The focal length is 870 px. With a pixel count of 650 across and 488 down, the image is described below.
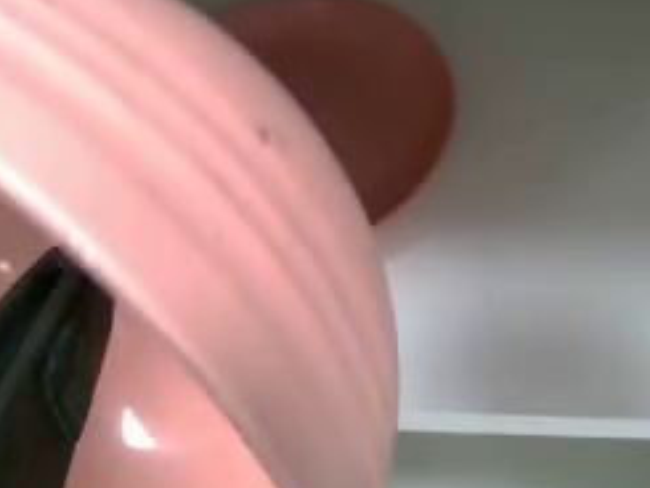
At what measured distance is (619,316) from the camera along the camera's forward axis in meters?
0.299

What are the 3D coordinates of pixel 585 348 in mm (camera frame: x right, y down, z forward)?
(91, 37, 297)

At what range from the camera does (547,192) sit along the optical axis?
1.088 feet

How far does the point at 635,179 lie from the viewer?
32.4 cm

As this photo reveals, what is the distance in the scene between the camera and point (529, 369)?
0.299 metres

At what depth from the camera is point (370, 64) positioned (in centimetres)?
37.9

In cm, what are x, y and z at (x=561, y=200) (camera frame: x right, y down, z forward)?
(9.1, -1.7, 32.9)

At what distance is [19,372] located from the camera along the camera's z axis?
0.094m

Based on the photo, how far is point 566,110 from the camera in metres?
0.348

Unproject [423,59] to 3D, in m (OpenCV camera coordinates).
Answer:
(0.042, -0.077, 0.367)

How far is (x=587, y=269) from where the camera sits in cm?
31.2

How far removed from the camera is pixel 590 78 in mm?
353
